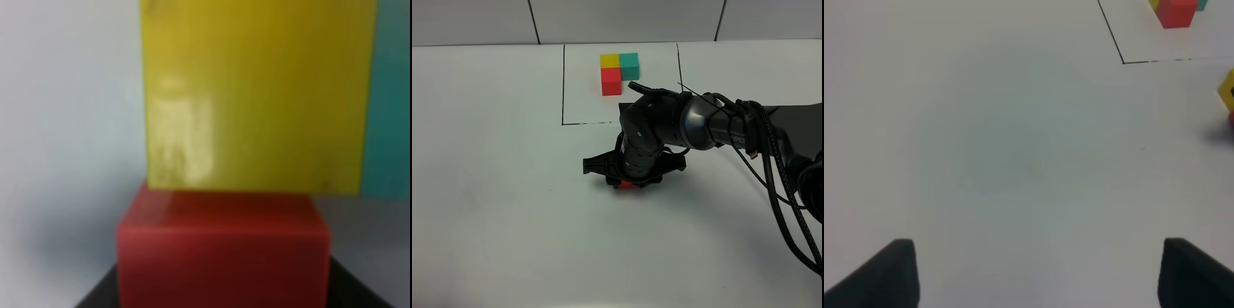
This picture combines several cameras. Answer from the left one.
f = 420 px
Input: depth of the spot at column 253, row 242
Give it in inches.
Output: 3.6 in
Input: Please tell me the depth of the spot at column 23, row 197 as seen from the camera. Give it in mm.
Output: 132 mm
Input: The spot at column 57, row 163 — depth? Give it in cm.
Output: 12.9 cm
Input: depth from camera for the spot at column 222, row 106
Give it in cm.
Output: 8.1 cm
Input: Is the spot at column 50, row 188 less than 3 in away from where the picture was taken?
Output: No
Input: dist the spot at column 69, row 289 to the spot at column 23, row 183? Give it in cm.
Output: 4.9 cm
